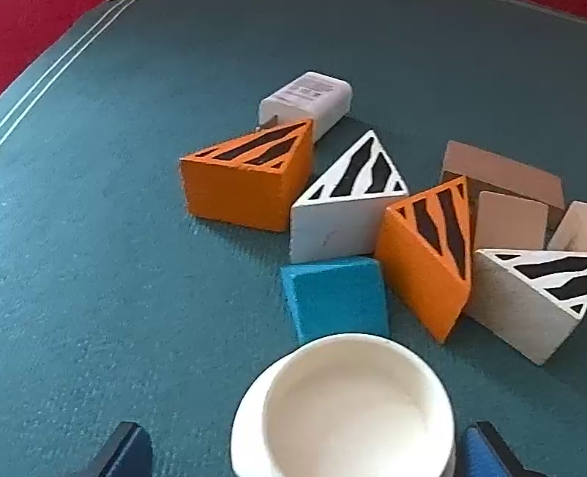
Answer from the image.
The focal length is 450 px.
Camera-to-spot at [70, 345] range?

about 14.0cm

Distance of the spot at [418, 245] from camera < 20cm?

yes

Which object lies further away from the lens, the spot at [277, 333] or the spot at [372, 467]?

the spot at [277, 333]

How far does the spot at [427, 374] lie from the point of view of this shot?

about 10.8cm

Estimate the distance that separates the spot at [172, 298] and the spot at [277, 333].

about 4.0cm

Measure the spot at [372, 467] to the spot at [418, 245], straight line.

about 6.8cm

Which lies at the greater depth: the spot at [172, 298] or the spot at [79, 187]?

the spot at [79, 187]

